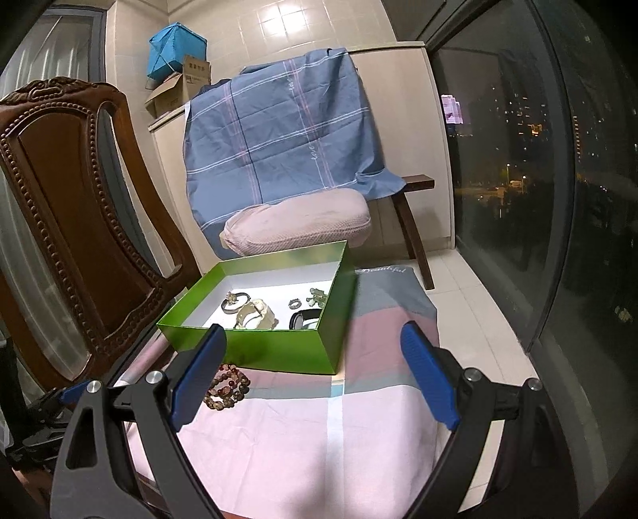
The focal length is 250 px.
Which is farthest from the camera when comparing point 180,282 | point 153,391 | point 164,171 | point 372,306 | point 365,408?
point 164,171

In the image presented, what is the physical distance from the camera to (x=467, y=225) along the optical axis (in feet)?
3.390

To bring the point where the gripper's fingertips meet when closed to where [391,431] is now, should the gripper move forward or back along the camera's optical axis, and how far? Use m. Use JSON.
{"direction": "forward", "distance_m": 0.044}

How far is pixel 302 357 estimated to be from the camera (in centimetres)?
25.1

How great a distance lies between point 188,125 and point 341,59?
82.8 cm

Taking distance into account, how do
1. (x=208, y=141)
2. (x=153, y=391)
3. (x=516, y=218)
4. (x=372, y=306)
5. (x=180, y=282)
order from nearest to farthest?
(x=153, y=391) → (x=372, y=306) → (x=180, y=282) → (x=516, y=218) → (x=208, y=141)

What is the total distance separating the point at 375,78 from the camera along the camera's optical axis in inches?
34.25

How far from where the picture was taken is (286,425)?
20.8cm

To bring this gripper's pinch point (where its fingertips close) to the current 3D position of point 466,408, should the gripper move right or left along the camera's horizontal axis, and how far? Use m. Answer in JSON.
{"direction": "right", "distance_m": 0.044}

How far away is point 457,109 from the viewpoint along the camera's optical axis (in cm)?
81.3

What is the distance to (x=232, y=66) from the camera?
1.205m

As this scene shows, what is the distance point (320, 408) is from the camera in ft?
0.718

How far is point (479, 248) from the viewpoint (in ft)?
3.100

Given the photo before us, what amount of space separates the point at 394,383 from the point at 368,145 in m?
1.002

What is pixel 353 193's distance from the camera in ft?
2.312

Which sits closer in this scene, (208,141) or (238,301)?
(238,301)

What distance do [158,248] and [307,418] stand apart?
1358mm

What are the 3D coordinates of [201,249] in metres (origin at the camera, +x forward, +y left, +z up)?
(1.402, 0.707, 0.060)

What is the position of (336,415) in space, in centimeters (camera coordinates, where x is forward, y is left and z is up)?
(20.6, -2.1, -15.4)

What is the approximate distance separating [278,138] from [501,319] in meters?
1.213

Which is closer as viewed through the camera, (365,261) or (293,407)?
(293,407)

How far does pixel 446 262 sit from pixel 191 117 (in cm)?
152.3

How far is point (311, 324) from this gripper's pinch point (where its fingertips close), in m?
0.200

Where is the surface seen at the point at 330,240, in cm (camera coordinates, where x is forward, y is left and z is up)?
(49.4, -3.0, 3.8)

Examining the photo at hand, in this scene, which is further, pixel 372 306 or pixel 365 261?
pixel 365 261

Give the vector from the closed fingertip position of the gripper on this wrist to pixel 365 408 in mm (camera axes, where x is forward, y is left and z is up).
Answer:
(75, -47, -108)

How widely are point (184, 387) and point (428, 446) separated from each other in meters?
0.214
